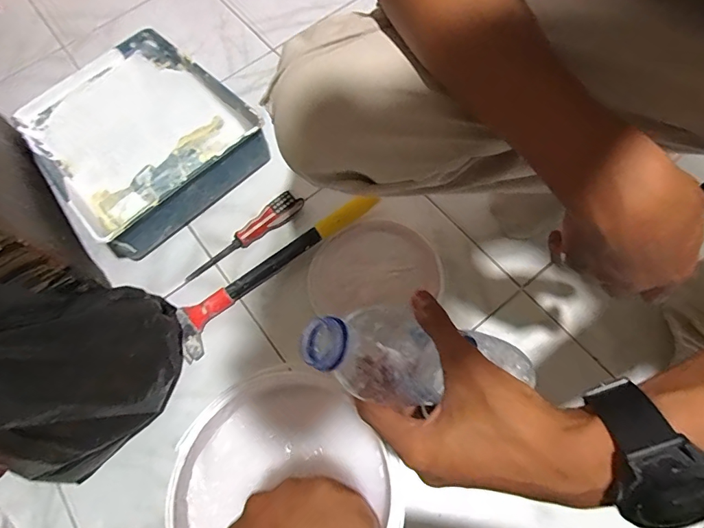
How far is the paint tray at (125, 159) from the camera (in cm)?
68.0
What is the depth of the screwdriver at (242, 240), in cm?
62.0
